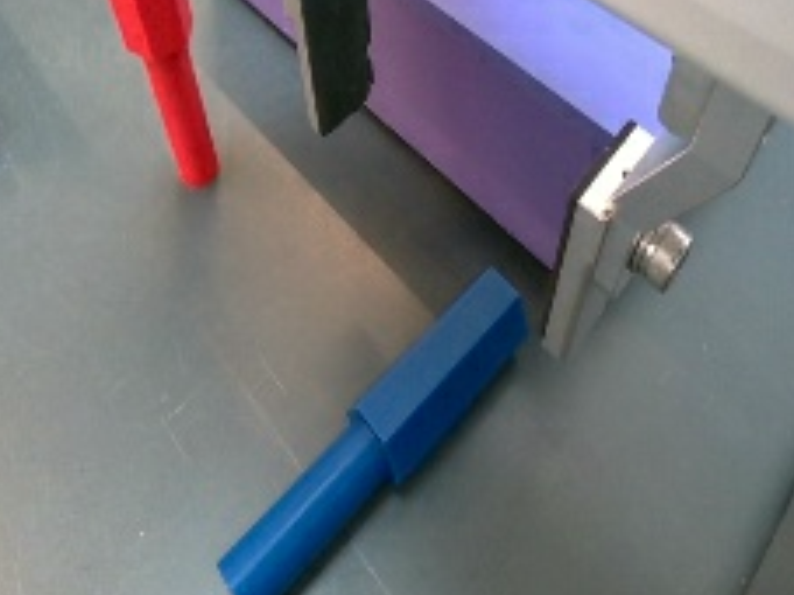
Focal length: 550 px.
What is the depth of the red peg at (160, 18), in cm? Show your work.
True span ≈ 2.2 cm
Endpoints: (121, 31), (191, 8)
Span in the image = √((191 − 121)² + (31 − 8)²) = 74 px
Depth = focal length × true span ÷ span in the image = 550 × 2.2 ÷ 74 = 16.4 cm
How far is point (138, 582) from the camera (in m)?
0.144
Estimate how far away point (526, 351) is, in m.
0.179
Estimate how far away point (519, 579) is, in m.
0.147
